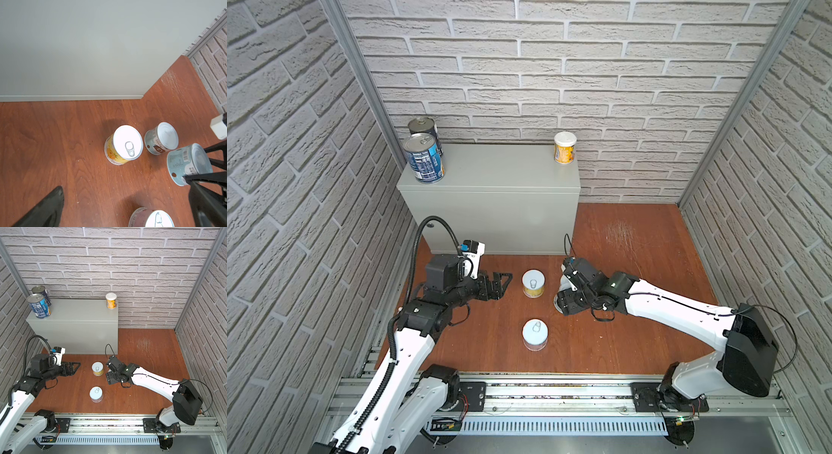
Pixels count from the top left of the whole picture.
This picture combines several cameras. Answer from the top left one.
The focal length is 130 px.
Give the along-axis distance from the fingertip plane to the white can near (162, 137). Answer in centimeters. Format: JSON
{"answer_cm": 22.2}
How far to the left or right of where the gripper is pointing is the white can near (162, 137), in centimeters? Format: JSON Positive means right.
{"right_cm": 9.7}
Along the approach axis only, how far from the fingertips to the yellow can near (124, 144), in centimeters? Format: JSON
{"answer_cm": 16.7}
